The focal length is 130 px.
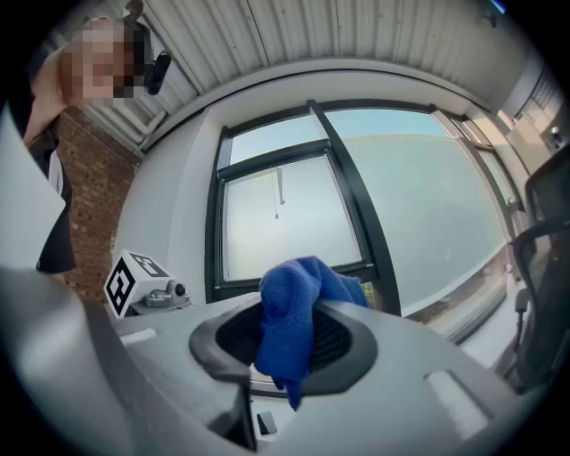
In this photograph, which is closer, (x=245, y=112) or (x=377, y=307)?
(x=377, y=307)

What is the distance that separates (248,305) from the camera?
8.1 centimetres

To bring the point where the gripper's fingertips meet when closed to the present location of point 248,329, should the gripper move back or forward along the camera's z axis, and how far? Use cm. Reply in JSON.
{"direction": "back", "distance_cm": 2.9}

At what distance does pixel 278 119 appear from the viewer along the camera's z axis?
111.2 centimetres

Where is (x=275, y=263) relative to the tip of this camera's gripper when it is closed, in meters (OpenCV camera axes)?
(-0.051, 0.135, 0.605)

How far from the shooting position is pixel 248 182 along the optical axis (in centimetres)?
93.0

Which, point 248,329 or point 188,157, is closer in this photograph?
point 248,329

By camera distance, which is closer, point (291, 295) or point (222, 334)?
point (222, 334)

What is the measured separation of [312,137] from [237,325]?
1.259m

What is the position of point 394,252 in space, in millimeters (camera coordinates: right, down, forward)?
(589, 131, 612)

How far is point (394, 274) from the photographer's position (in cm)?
48.4

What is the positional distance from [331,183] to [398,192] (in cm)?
44.8

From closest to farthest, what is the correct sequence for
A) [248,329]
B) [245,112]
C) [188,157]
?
[248,329], [188,157], [245,112]

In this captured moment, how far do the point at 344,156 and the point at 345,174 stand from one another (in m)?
0.134

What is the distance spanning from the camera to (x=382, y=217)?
0.679 m

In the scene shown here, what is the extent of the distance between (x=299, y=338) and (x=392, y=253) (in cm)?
79.2

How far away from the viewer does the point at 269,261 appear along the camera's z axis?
72.3 centimetres

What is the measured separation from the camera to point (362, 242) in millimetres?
591

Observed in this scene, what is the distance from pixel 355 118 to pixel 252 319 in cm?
157.2

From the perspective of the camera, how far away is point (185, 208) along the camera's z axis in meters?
0.637

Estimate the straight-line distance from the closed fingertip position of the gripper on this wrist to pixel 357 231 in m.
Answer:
0.621

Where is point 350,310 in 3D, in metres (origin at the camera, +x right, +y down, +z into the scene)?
(0.039, 0.050, 0.070)

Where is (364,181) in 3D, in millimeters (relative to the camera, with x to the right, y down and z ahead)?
(505, -306, 767)

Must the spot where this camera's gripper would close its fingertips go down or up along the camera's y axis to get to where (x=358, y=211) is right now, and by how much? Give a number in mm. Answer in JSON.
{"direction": "up", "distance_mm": 140}

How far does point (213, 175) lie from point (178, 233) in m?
0.540

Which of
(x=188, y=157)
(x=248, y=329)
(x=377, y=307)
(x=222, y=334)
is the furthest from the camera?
(x=188, y=157)

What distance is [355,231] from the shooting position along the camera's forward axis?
630 mm
